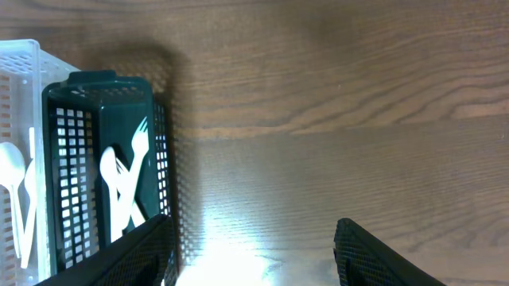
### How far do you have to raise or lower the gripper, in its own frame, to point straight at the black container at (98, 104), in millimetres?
30mm down

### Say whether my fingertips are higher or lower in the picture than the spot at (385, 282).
higher

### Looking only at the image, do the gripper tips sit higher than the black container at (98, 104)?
no

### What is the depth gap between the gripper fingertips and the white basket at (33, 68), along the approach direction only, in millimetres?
roughly 222mm

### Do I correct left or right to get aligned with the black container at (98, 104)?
left

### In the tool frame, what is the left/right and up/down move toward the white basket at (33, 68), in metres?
0.248m left, 0.027m up

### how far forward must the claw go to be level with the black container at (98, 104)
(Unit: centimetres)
roughly 27.4cm

